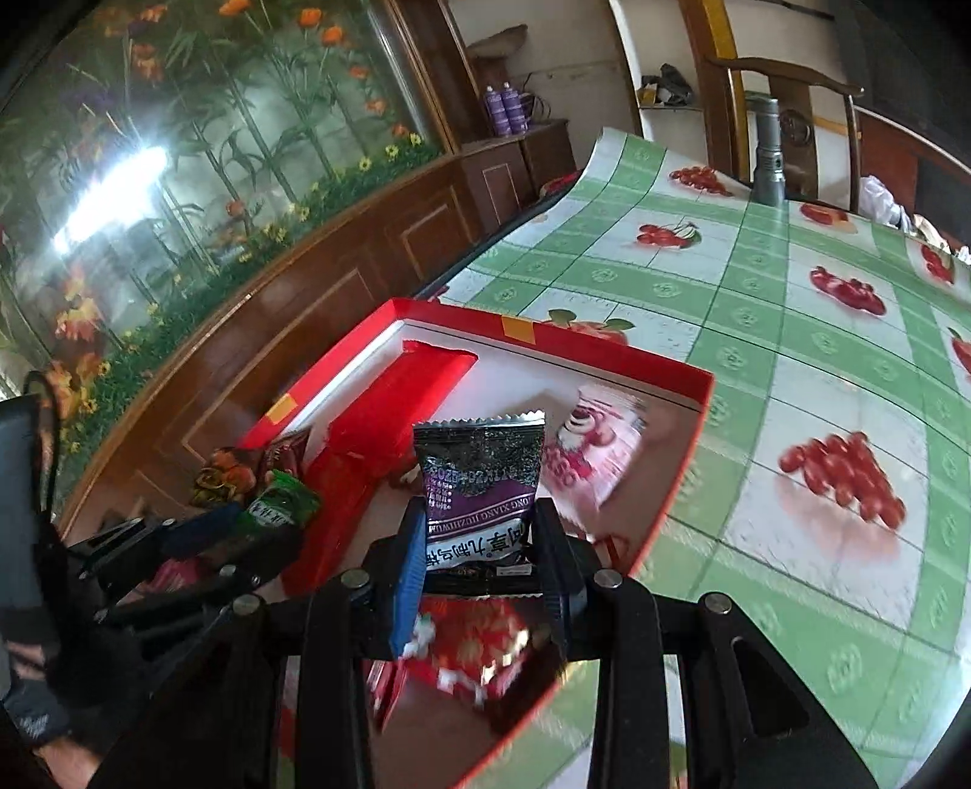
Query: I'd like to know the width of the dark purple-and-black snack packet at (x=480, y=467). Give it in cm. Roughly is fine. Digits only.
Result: 4
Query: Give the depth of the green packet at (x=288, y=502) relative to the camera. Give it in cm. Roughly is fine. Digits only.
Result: 17
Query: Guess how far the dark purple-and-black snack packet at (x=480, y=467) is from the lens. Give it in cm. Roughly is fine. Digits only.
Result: 12
